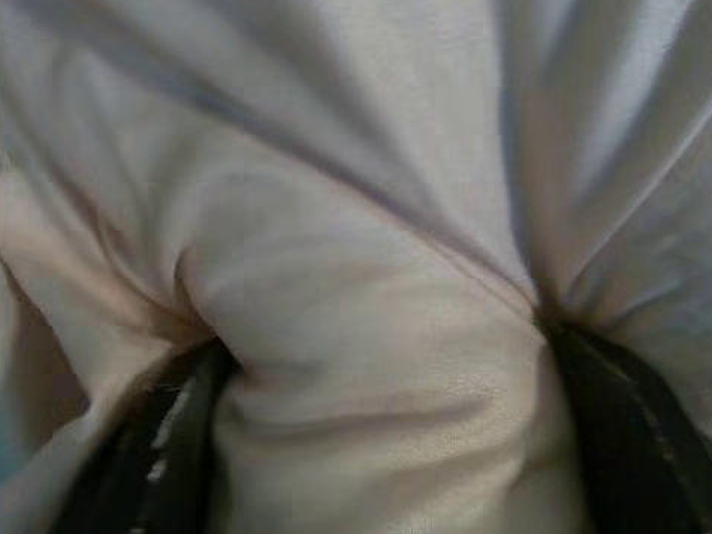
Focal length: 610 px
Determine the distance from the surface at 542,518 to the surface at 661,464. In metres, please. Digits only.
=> 0.020
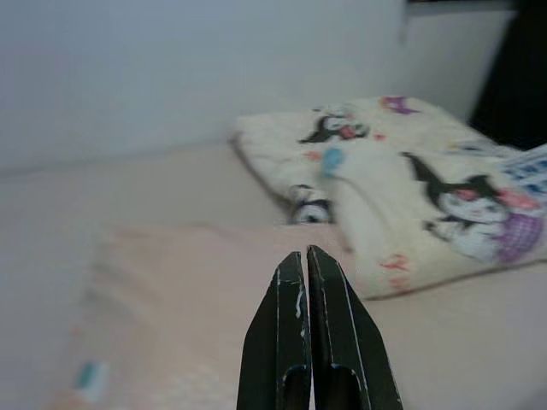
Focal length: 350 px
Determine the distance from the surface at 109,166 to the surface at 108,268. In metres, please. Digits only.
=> 0.514
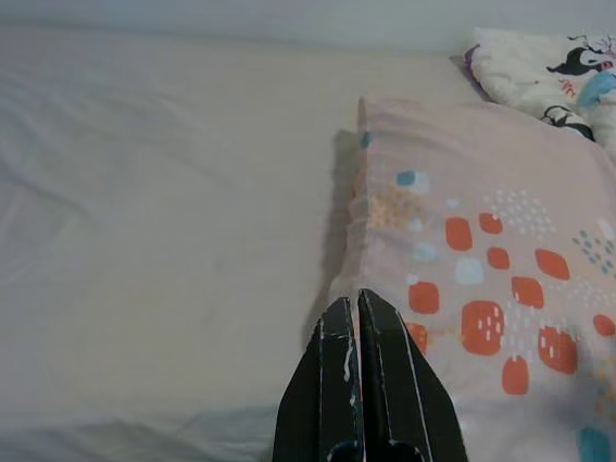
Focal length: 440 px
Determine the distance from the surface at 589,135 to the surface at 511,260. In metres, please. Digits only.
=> 0.466
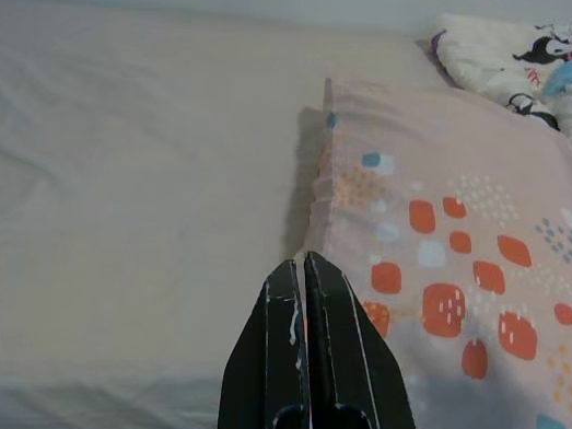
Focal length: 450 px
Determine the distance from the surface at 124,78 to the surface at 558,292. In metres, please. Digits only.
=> 0.709
